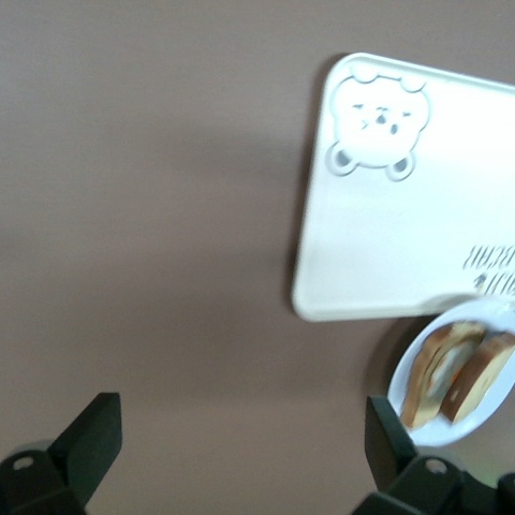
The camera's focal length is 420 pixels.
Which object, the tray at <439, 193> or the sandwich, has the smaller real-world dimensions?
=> the sandwich
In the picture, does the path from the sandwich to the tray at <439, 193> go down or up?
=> up
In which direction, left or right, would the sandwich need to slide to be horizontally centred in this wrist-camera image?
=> left
